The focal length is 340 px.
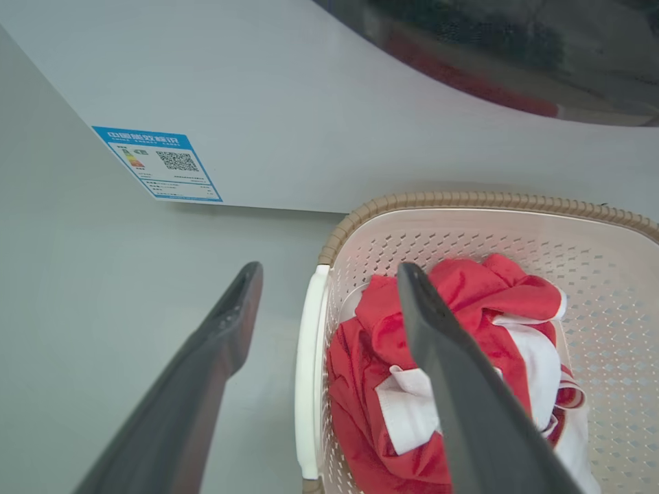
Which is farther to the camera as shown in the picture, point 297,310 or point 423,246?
point 297,310

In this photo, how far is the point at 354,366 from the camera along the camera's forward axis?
0.26m

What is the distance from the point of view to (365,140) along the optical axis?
246 millimetres

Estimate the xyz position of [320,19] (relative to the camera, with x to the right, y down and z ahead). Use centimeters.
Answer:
(-0.4, -10.8, 16.1)

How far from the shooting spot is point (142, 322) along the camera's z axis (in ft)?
1.16

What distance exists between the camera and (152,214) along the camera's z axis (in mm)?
406

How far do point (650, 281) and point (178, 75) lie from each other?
36.8cm

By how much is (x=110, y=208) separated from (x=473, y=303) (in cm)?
41.8

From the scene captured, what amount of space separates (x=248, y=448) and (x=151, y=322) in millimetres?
167

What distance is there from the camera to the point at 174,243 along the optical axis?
39.4 centimetres

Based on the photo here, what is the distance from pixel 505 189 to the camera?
0.28 meters

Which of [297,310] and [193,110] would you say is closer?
[193,110]

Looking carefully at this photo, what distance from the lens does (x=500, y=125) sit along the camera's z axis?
215 millimetres

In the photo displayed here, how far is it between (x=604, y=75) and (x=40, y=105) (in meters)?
0.62

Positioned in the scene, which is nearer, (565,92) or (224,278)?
(565,92)

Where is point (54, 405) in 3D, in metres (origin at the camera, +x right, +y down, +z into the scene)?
(-0.271, 0.156, 0.310)

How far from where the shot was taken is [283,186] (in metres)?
0.32
